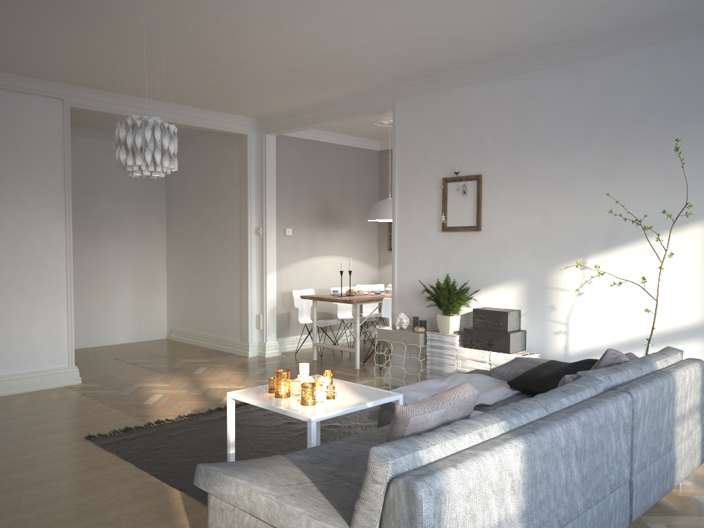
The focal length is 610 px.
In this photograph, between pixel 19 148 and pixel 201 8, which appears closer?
pixel 201 8

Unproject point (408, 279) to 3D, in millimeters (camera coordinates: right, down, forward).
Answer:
(525, 54, 5639)

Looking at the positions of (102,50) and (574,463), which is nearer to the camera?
(574,463)

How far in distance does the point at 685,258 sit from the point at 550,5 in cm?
184

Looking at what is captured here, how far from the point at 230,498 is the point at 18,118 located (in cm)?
462

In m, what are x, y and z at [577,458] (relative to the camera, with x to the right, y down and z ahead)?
(0.84, 0.69, 2.28)

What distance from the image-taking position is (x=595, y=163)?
4.38 m

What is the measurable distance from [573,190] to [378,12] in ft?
6.30

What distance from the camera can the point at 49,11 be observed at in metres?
3.83

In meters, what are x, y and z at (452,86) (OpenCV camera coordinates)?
(0.86, -1.60, 5.21)

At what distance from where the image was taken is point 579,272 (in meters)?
4.49

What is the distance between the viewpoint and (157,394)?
17.6 ft

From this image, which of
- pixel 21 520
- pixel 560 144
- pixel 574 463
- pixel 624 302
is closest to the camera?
pixel 574 463

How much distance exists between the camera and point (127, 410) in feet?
16.0

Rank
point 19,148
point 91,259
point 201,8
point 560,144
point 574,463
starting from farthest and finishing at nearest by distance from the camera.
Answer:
point 91,259
point 19,148
point 560,144
point 201,8
point 574,463

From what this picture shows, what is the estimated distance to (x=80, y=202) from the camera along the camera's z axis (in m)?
7.72

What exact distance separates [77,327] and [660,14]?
708 cm

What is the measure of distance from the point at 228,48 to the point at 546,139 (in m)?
2.49

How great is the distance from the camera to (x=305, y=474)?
2300mm

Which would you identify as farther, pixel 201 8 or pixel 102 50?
pixel 102 50

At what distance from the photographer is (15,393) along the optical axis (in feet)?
17.7

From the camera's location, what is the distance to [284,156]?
7.50 metres

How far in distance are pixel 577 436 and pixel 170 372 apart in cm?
491
